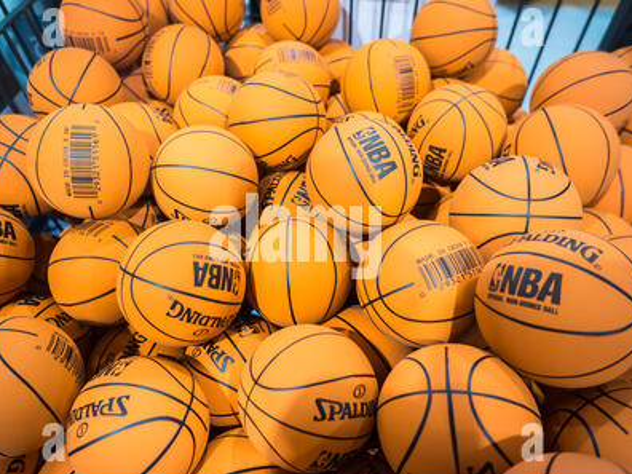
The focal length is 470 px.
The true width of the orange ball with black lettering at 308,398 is 5.7 cm.
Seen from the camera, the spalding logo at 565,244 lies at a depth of 17.1 cm.
